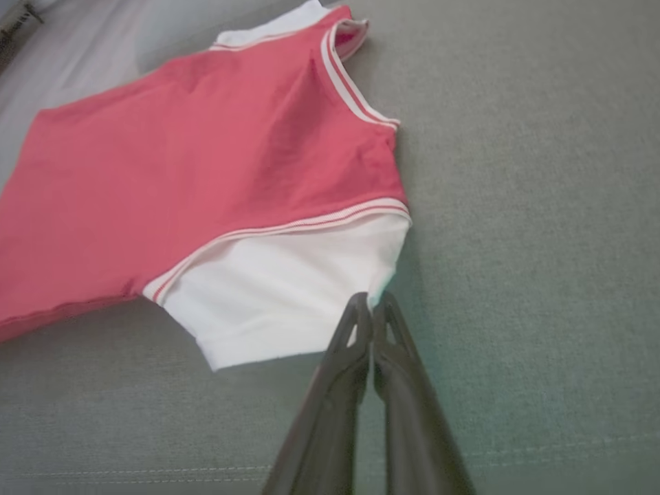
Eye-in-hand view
Q: Checking: how far is the surface at (636, 115) from my camera right now?
A) 19.4 cm
B) 5.2 cm
C) 37.6 cm
D) 10.0 cm
A: A) 19.4 cm
Q: Checking: how far is the surface at (71, 315) from my camera right now?
A) 115.8 cm
B) 25.3 cm
C) 54.1 cm
D) 11.8 cm
A: B) 25.3 cm
Q: Checking: how far is the surface at (382, 161) from my camera right now?
A) 7.6 cm
B) 4.5 cm
C) 13.0 cm
D) 22.2 cm
A: D) 22.2 cm
